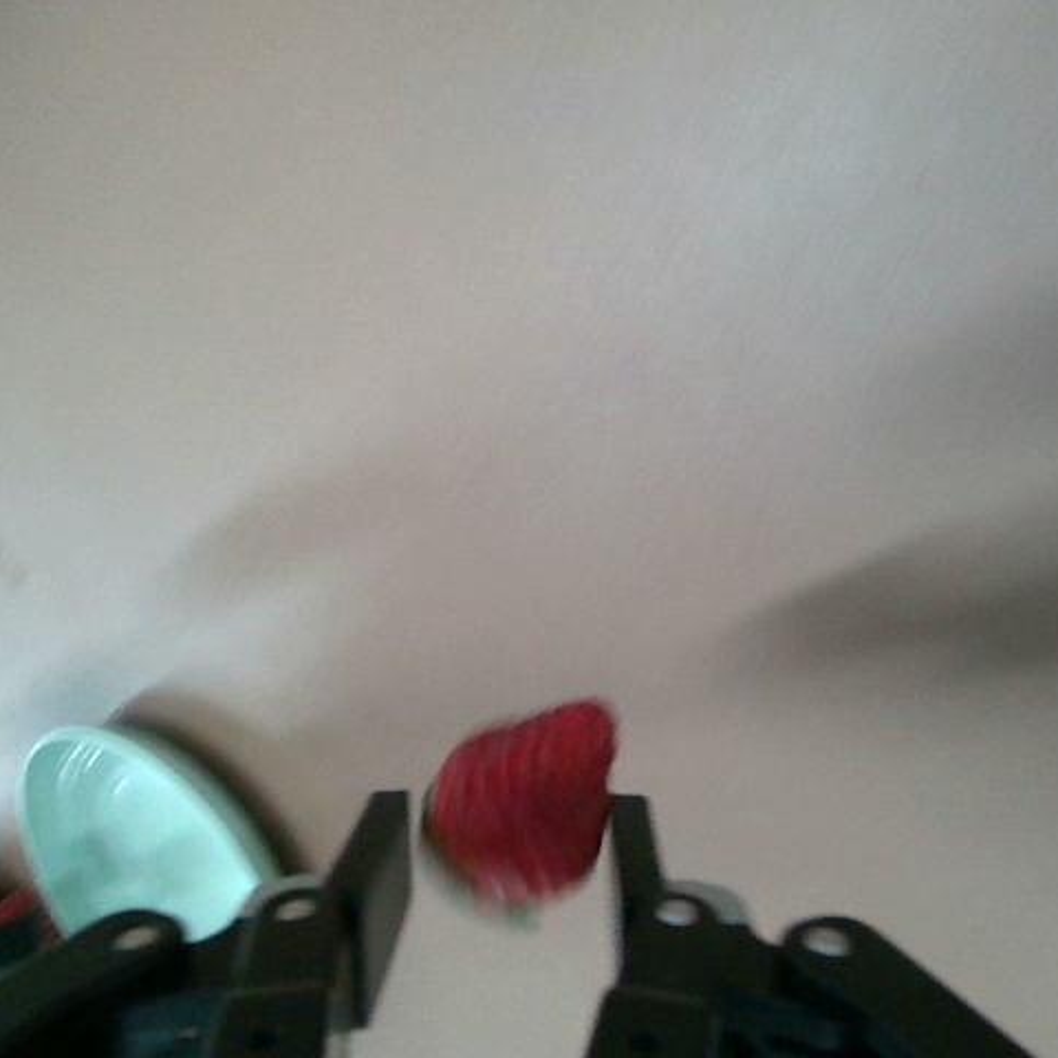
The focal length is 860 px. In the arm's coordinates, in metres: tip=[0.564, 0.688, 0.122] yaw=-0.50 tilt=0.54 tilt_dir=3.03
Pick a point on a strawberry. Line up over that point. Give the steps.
Strawberry: at (521, 803)
Going straight down, the gripper lands at: (716, 619)
Gap right in the image ≈ 0.010 m (measured parallel to the ground, though from here the point appears left of the landing spot)
Gap up in the image ≈ 0.021 m (measured parallel to the ground, though from here the point appears below the landing spot)
Image right, in the arm's axes = (cos(yaw), sin(yaw)) = (cos(-0.50), sin(-0.50)) = (0.878, -0.479)
Image up, in the arm's axes = (-sin(yaw), cos(yaw)) = (0.479, 0.878)
Move = gap right · image right + gap up · image up = 0.010 · (0.878, -0.479) + 0.021 · (0.479, 0.878) = (0.019, 0.014) m
Target = tip + move = (0.564, 0.688) + (0.019, 0.014) = (0.583, 0.702) m
Distance to move = √(0.019² + 0.014²) = 0.024 m
Lined up already (within 0.02 m)? 0.024 ≥ 0.02, so no
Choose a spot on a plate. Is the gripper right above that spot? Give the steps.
Plate: at (133, 827)
Going straight down, the gripper lands at: (716, 619)
Gap right in the image ≈ -0.326 m
Gap up in the image ≈ -0.191 m
Image right, in the arm's axes = (cos(yaw), sin(yaw)) = (cos(-0.50), sin(-0.50)) = (0.878, -0.479)
Image up, in the arm's axes = (-sin(yaw), cos(yaw)) = (0.479, 0.878)
Move = gap right · image right + gap up · image up = -0.326 · (0.878, -0.479) + (-0.191) · (0.479, 0.878) = (-0.378, -0.012) m
Target = tip + move = (0.564, 0.688) + (-0.378, -0.012) = (0.186, 0.676) m
Distance to move = √((-0.378)² + (-0.012)²) = 0.378 m
Lined up (within 0.02 m)? 0.378 ≥ 0.02, so no
